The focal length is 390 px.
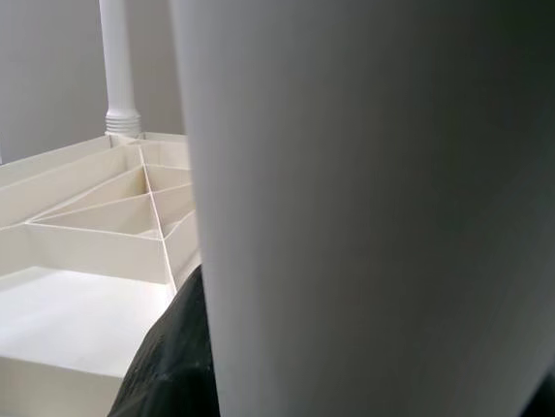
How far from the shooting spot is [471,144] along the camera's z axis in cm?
4.5

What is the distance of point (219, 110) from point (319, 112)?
0.048 ft

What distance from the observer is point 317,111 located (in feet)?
0.150

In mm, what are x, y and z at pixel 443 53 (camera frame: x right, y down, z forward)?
(18, -16, 41)

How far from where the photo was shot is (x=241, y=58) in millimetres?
48

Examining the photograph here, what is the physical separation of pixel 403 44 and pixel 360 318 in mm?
35

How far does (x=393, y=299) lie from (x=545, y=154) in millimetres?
26

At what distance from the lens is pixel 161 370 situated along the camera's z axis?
0.200 ft

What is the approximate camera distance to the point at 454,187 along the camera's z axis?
4.7cm

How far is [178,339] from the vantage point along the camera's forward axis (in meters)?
0.065

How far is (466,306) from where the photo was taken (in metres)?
0.053

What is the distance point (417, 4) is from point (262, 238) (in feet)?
0.109

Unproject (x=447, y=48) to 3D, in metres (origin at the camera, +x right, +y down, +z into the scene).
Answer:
(0.018, -0.017, 0.041)

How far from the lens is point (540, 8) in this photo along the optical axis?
39 mm

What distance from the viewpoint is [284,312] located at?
56 millimetres

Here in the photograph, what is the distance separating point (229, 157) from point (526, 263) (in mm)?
43

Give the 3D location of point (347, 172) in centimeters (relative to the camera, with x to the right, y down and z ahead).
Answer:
(0.8, -0.4, 4.7)

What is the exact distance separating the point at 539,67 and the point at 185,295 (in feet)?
0.214
